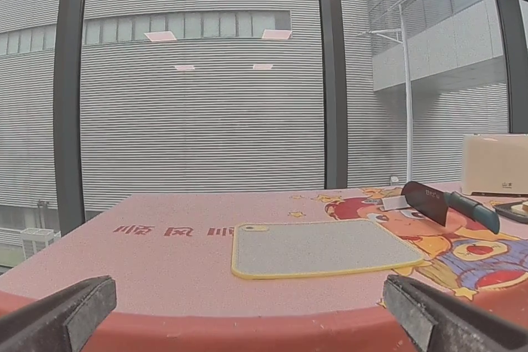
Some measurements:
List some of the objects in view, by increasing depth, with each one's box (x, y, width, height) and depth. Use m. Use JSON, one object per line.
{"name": "yellow-edged cutting board", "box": [232, 219, 190, 60], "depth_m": 0.408}
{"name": "black knife", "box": [384, 181, 116, 53], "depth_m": 0.477}

